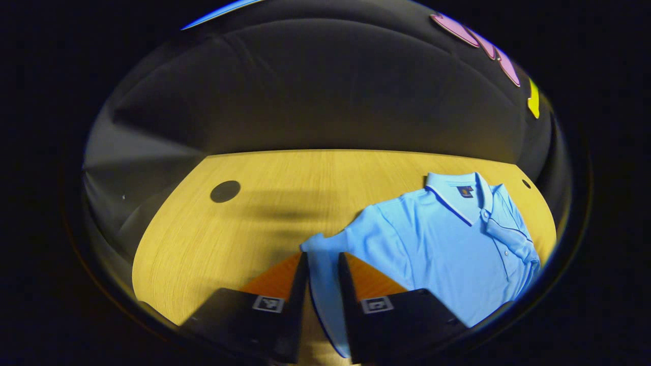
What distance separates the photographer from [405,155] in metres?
0.31

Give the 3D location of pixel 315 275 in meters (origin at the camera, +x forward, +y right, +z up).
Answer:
(0.130, -0.013, -0.092)

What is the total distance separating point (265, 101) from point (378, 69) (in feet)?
0.53

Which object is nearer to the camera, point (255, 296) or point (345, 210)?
point (255, 296)

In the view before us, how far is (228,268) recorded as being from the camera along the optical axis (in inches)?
5.11

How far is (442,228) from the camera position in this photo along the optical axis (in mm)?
168

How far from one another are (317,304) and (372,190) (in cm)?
18.0

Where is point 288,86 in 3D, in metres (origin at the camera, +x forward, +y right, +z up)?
(0.173, -0.053, 0.149)

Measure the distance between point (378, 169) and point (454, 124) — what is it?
19.2 cm

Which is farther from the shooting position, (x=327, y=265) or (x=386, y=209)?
(x=386, y=209)

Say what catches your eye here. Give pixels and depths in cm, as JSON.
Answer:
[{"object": "wooden table", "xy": [244, 234], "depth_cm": 16.8}, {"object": "light blue polo shirt", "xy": [447, 239], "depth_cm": 15.2}]

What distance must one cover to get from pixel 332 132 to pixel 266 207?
0.557ft

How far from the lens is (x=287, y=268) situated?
10.9 centimetres

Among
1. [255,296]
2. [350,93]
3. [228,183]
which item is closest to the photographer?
[255,296]

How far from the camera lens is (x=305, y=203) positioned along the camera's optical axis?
21.1 cm

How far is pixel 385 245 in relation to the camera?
0.15 metres

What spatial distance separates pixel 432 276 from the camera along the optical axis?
0.12 meters

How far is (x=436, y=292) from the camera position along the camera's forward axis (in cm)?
10.4
